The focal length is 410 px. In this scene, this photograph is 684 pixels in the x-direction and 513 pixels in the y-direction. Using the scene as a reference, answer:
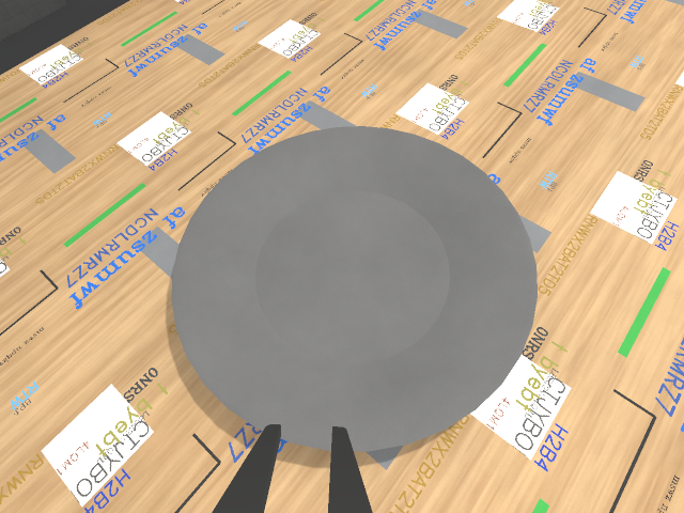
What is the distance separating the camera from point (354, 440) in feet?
0.651

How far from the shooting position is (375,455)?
0.213 meters

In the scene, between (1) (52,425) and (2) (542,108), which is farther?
(2) (542,108)

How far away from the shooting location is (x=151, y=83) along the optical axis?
1.214ft

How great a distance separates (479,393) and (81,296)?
248 millimetres

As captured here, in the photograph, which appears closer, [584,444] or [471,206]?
[584,444]

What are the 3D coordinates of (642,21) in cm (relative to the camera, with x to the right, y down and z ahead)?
(27.3, -21.3, 37.5)

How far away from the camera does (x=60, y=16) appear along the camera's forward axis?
199.0 cm

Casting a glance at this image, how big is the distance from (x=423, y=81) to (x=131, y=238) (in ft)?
0.863

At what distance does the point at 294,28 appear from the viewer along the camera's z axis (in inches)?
15.73

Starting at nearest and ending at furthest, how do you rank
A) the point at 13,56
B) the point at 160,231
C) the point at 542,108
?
the point at 160,231 < the point at 542,108 < the point at 13,56

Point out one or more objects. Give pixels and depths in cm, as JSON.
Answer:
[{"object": "plate", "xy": [354, 288], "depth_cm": 25.6}]

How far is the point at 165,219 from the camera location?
0.967ft

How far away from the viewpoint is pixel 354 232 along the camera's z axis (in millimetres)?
276

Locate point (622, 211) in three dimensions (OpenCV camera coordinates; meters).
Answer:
(0.188, -0.030, 0.278)

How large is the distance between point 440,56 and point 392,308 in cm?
24.7

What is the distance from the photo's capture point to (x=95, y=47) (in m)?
0.402

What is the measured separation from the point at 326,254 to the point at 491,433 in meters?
0.139
